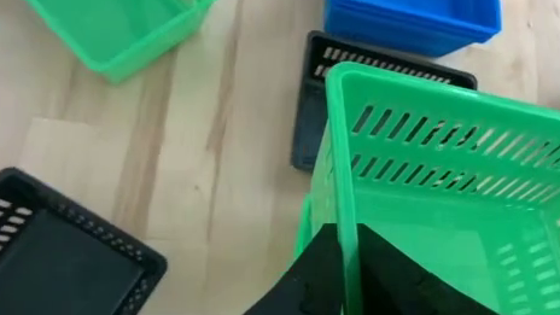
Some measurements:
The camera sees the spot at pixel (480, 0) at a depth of 34.3 centimetres.
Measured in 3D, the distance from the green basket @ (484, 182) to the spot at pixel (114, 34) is 29.3 centimetres.
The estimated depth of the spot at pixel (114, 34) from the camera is 32.3 centimetres.
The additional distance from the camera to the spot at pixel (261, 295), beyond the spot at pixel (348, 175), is 19.4 centimetres.
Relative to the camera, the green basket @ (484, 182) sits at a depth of 17.4 centimetres.
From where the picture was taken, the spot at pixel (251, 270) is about 29.8 centimetres away.
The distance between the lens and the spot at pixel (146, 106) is 31.4 centimetres.
